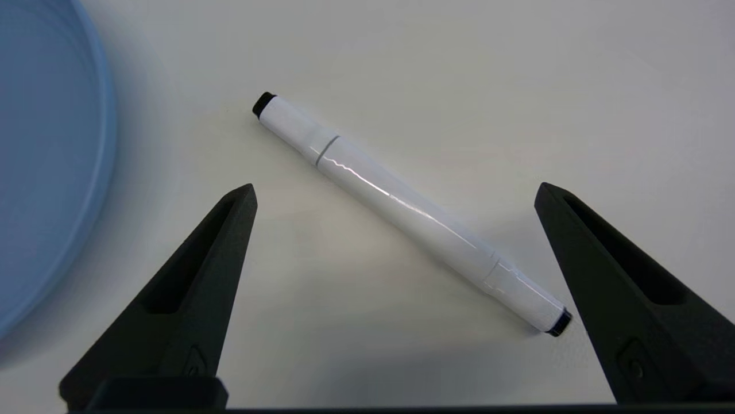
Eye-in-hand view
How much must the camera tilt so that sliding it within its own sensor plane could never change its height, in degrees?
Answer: 9°
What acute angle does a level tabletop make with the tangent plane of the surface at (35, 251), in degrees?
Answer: 6°
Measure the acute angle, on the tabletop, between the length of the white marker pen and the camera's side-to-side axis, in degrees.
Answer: 37°
